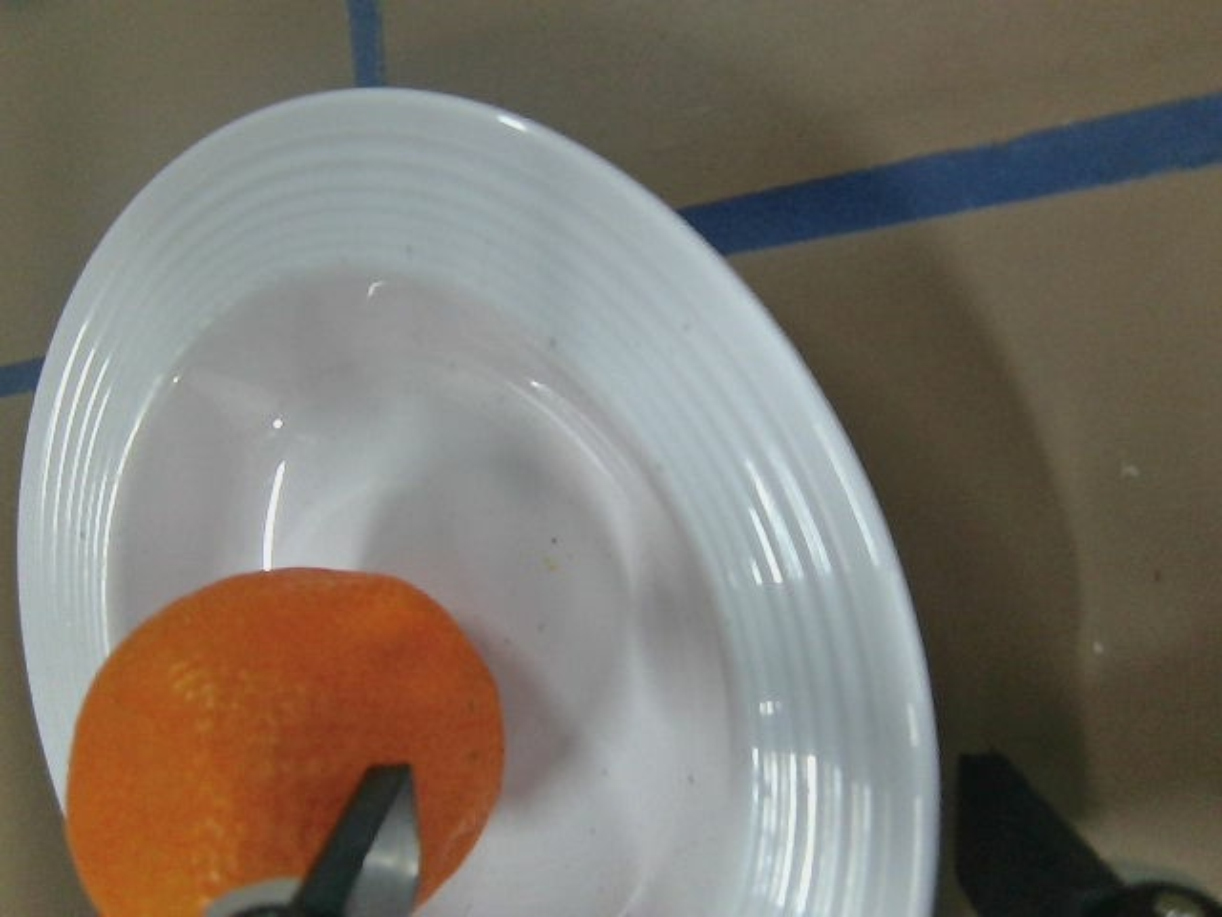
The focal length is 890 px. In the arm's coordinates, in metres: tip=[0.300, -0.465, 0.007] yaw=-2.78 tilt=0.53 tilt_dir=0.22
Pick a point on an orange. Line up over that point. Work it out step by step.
Orange: at (231, 726)
Where the gripper would land: (680, 778)
Error right in the image: about -0.050 m
Error up in the image: about 0.019 m
Image right, in the arm's axes = (cos(yaw), sin(yaw)) = (cos(-2.78), sin(-2.78)) = (-0.935, -0.354)
Image up, in the arm's axes = (-sin(yaw), cos(yaw)) = (0.354, -0.935)
Move = error right * image right + error up * image up = -0.050 * (-0.935, -0.354) + 0.019 * (0.354, -0.935) = (0.053, 0.000) m
Goal = tip + move = (0.300, -0.465) + (0.053, 0.000) = (0.353, -0.465) m
Distance to move = sqrt(0.053^2 + 0.000^2) = 0.053 m
Lined up already (within 0.02 m)? 0.053 >= 0.02, so no
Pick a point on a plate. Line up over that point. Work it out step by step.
Plate: at (392, 335)
Where the gripper would land: (680, 778)
Error right in the image: about -0.053 m
Error up in the image: about 0.082 m
Image right, in the arm's axes = (cos(yaw), sin(yaw)) = (cos(-2.78), sin(-2.78)) = (-0.935, -0.354)
Image up, in the arm's axes = (-sin(yaw), cos(yaw)) = (0.354, -0.935)
Move = error right * image right + error up * image up = -0.053 * (-0.935, -0.354) + 0.082 * (0.354, -0.935) = (0.079, -0.058) m
Goal = tip + move = (0.300, -0.465) + (0.079, -0.058) = (0.379, -0.523) m
Distance to move = sqrt(0.079^2 + (-0.058)^2) = 0.098 m
Lined up already (within 0.02 m)? 0.098 >= 0.02, so no
